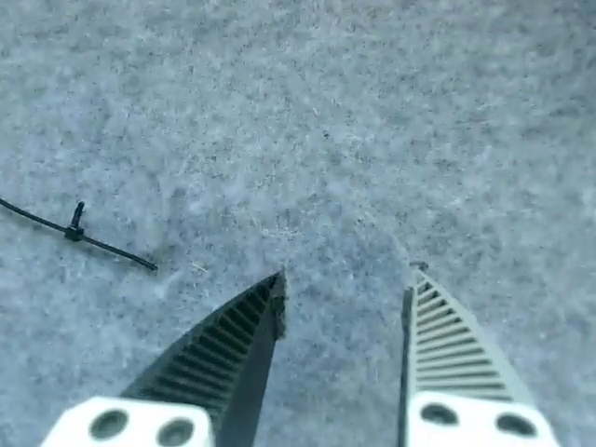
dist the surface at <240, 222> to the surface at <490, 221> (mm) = 82
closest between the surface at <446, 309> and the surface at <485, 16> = surface at <446, 309>
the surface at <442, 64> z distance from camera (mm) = 145
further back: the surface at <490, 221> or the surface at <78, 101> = surface at <78, 101>
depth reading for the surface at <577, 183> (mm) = 132
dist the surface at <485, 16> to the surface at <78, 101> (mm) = 153
